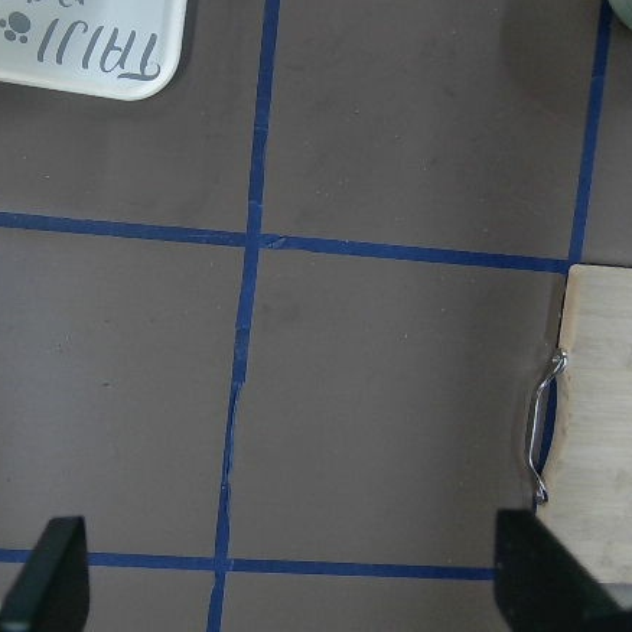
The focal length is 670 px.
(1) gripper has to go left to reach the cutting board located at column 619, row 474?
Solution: no
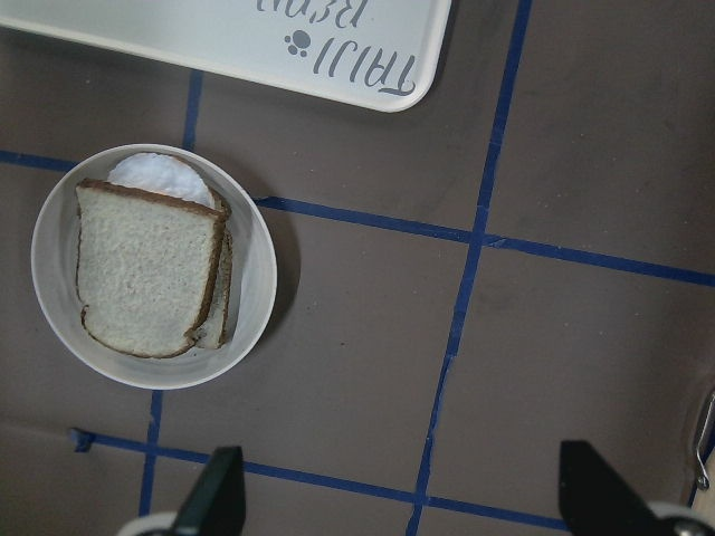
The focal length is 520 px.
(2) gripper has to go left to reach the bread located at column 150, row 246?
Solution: yes
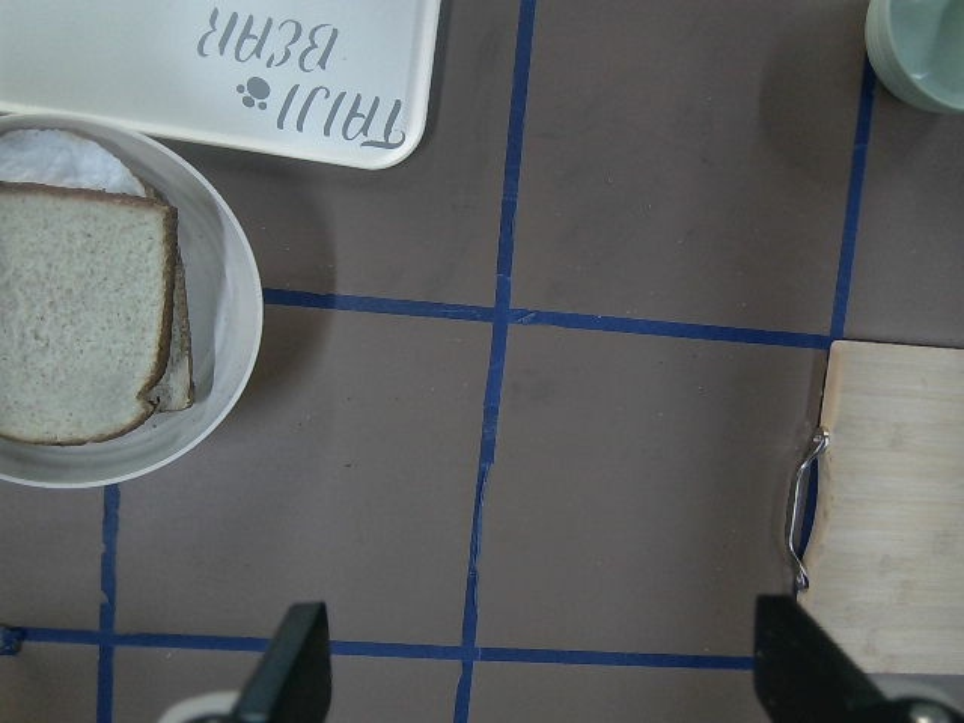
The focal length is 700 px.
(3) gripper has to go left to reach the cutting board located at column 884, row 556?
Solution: no
